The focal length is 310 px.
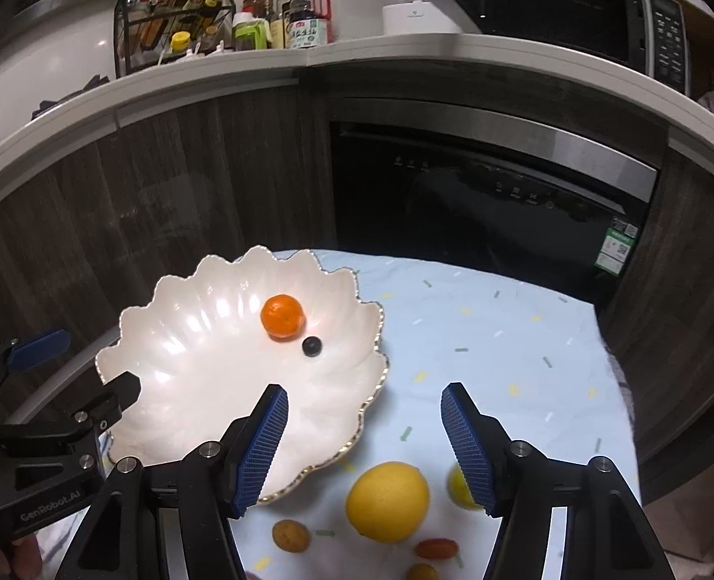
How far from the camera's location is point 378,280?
15.72 inches

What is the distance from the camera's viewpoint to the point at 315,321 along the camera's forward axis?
32.5cm

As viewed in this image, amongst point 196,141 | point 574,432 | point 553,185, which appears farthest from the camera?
point 196,141

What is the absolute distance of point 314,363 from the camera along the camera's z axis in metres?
0.29

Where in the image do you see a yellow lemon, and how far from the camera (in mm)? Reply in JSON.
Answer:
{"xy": [387, 501], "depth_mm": 154}

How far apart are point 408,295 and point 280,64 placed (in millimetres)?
476

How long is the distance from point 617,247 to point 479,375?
288mm

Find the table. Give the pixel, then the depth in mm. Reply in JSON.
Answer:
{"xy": [508, 344], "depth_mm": 306}

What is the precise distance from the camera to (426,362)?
0.29m

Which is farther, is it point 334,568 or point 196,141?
point 196,141

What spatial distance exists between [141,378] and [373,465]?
0.24m

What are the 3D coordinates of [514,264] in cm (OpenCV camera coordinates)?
(26.0, -4.5, 45.7)

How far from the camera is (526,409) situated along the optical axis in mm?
241

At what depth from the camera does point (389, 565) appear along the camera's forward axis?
149 mm

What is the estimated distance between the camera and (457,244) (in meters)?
0.52

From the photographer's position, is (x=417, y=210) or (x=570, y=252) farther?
(x=417, y=210)

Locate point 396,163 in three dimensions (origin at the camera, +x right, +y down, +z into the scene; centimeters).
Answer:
(6.9, -22.8, 51.5)

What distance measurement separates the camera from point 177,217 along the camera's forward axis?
1.478 feet

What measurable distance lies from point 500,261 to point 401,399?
327 mm
